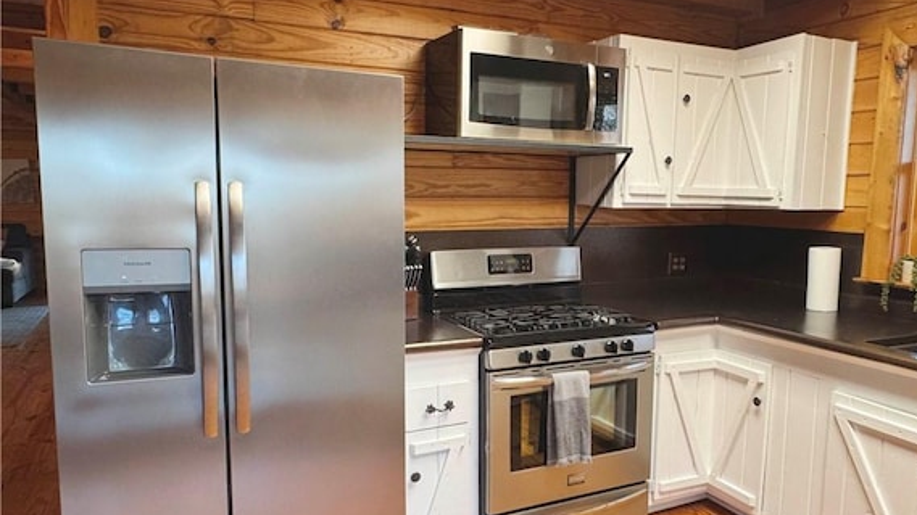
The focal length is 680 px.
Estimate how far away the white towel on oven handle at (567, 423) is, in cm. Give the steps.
Opposite edges: (570, 371), (569, 464)
Physical size ≈ 34.0 cm
Size in the image = √((570 - 569)² + (464 - 371)²) = 93 px
Distance = focal length · physical size / size in the image = 680 · 34.0 / 93 = 248.6 cm
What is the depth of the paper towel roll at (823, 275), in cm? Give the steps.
Opposite edges: (824, 246), (821, 313)
Physical size ≈ 29.0 cm
Size in the image = √((824 - 821)² + (313 - 246)²) = 67 px
Distance = focal length · physical size / size in the image = 680 · 29.0 / 67 = 294.3 cm
